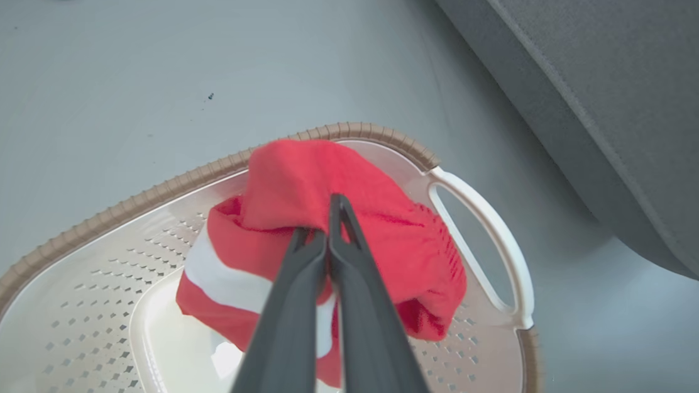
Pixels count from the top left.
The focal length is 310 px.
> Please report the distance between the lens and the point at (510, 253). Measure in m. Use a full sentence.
The distance between the lens and the point at (510, 253) is 0.181 m.
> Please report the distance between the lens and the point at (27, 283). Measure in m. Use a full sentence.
The distance between the lens and the point at (27, 283) is 0.154 m.
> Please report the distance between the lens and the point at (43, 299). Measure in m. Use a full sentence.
The distance between the lens and the point at (43, 299) is 0.168 m.
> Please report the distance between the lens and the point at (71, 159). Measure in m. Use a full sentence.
The distance between the lens and the point at (71, 159) is 0.301 m.
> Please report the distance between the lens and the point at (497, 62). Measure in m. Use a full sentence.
The distance between the lens and the point at (497, 62) is 0.359 m.
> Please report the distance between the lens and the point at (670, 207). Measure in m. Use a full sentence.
The distance between the lens and the point at (670, 207) is 0.259 m.
